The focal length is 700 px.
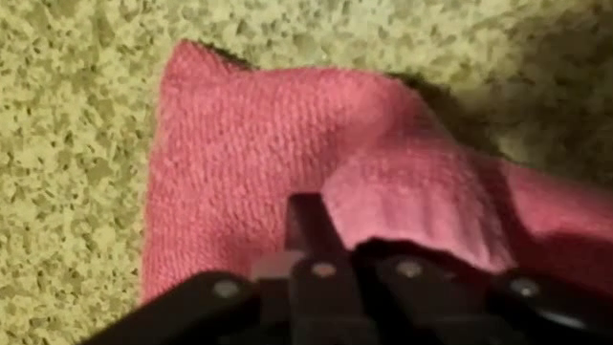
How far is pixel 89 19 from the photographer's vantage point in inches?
8.27

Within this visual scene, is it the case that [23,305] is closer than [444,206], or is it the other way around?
[444,206]

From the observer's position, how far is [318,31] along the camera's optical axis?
0.196 meters

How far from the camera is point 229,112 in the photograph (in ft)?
0.652

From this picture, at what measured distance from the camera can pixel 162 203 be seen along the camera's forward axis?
0.681 feet

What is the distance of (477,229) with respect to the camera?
0.491 ft

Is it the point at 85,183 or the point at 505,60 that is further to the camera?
the point at 85,183

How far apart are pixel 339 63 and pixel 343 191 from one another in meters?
0.051

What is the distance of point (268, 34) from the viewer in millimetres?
200

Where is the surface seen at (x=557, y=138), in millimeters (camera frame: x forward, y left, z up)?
(191, -63, 9)

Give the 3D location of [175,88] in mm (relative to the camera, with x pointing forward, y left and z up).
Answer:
(207, 39, 25)

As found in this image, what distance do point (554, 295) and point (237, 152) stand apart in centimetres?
9.8

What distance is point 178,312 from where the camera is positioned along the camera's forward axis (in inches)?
4.37

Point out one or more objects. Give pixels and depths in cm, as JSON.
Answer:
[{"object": "cloth", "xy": [218, 160], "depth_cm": 19.9}]

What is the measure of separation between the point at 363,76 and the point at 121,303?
0.383 feet

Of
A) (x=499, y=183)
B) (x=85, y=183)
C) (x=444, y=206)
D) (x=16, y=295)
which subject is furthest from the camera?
(x=16, y=295)

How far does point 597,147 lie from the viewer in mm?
190
